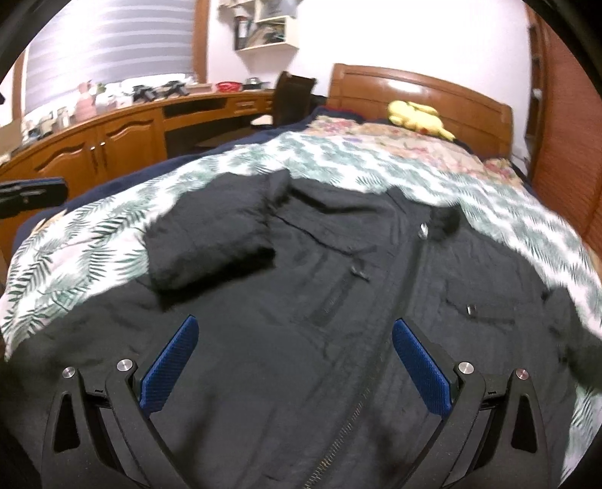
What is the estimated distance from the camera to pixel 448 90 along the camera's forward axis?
3.803ft

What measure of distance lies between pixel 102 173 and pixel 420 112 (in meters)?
1.825

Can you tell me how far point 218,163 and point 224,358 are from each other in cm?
57.4

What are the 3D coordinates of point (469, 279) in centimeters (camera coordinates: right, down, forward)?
(23.0, 4.6, 25.6)

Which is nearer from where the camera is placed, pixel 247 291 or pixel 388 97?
pixel 247 291

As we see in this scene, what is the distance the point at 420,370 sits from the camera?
7.7 cm

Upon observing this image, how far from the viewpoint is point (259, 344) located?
6.70 inches

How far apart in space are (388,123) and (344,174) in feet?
3.520

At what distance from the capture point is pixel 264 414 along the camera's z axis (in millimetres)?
121

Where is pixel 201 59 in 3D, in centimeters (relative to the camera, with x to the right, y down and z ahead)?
(-76.9, -146.3, 127.5)

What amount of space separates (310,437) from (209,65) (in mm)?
2169

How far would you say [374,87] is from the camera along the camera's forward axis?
4.570 feet

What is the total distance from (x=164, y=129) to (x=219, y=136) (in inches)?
16.99

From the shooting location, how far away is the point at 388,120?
1308mm

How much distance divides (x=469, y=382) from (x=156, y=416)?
18.0 centimetres

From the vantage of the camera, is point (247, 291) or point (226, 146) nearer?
point (247, 291)

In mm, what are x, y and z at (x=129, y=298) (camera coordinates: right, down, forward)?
(-170, 53, 182)

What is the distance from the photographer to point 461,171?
31.75 inches

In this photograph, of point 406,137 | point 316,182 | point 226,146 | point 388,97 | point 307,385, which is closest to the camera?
point 307,385

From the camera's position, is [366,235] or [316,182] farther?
[316,182]

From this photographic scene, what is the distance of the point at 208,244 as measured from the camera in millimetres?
222

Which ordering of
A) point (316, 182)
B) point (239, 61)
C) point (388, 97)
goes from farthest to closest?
point (239, 61)
point (388, 97)
point (316, 182)

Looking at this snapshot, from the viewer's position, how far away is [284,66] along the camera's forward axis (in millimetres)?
1646
